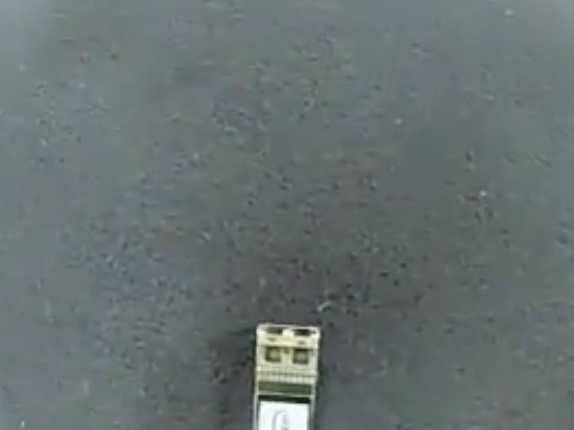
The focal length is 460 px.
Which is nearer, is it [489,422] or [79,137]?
[489,422]

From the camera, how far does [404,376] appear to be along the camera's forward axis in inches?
4.10

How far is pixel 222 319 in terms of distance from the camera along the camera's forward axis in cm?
11.0

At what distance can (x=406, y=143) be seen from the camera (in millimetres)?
116

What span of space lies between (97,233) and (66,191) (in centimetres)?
1.7

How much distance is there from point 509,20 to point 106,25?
12.5cm

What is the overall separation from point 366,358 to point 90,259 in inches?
3.00

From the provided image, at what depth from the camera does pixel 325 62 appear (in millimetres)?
123

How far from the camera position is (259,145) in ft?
0.389

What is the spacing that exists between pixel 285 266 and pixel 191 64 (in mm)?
63

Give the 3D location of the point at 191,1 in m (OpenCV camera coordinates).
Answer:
(-0.029, -0.067, 0.130)

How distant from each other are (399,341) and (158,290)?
0.061 m

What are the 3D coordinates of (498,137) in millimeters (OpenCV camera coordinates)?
(57, -23, 115)

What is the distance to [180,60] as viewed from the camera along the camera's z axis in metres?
0.126

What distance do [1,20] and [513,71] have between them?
175 mm

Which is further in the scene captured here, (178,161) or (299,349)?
(178,161)

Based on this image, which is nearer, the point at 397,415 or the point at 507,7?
the point at 397,415

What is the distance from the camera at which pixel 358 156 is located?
11.6 centimetres

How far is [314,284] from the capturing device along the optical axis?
0.110 metres

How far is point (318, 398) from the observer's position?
0.105 m

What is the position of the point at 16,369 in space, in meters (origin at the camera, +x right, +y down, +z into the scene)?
(-0.078, 0.041, 0.110)
